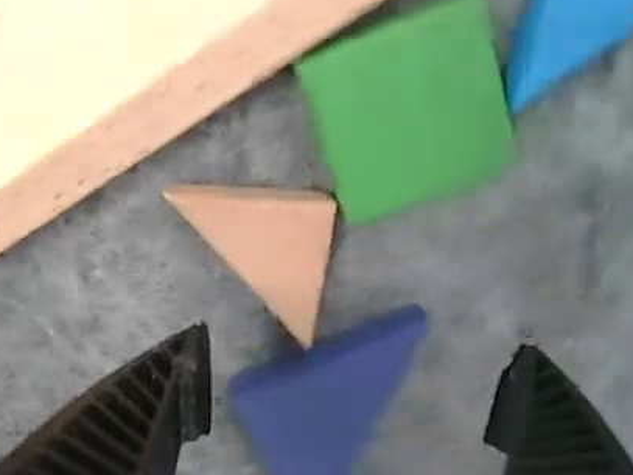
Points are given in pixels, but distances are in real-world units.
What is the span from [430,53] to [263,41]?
0.103 ft

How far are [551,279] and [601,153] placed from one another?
0.031 m

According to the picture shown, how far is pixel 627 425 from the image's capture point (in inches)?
7.68

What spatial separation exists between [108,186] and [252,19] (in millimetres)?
45

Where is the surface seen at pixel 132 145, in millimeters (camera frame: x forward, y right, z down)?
(128, -34, -17)

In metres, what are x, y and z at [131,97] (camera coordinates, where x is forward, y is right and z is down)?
(0.127, -0.034, -0.026)

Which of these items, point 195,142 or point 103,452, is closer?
point 103,452

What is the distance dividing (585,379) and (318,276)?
0.081 meters

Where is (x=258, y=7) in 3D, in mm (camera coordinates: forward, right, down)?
(125, -10, -41)

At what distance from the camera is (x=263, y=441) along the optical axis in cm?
16.3

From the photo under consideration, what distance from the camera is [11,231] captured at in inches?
5.13

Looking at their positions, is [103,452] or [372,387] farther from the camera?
[372,387]

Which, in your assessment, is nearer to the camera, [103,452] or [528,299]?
[103,452]

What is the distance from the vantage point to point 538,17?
0.135 metres

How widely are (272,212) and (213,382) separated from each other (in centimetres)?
4.9

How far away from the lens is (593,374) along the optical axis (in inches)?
7.31

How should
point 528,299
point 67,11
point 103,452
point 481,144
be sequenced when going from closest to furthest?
point 103,452
point 67,11
point 481,144
point 528,299

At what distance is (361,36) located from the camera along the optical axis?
0.132m

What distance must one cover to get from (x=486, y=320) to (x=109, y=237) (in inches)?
3.54

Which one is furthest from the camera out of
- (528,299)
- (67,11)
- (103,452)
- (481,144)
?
(528,299)

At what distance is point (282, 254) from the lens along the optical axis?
14.4 centimetres

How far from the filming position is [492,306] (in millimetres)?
171

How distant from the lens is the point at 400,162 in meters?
0.142
